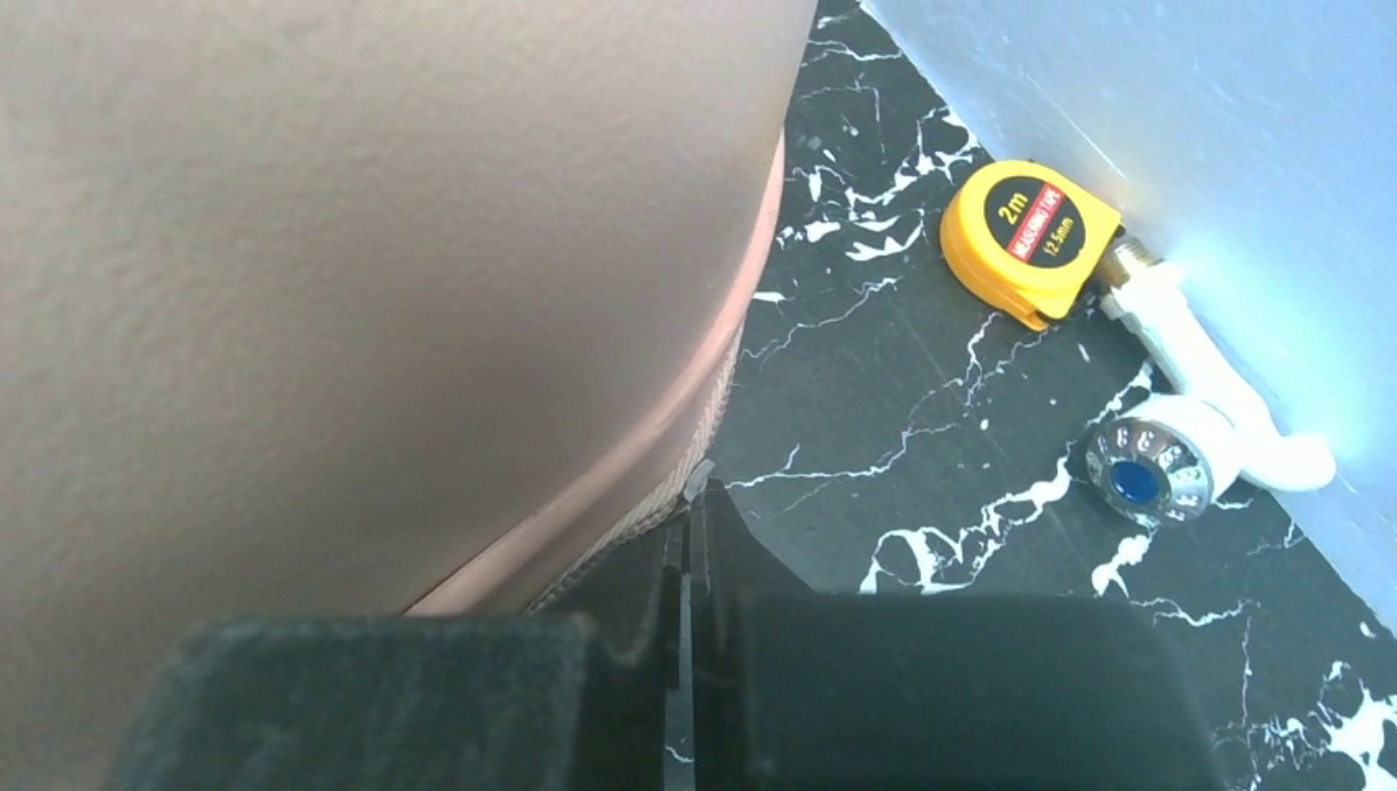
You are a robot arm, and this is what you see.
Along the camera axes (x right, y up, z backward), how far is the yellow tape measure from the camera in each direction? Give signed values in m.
(0.119, 0.066, -0.259)

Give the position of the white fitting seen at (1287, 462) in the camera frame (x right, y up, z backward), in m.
(0.204, -0.021, -0.245)

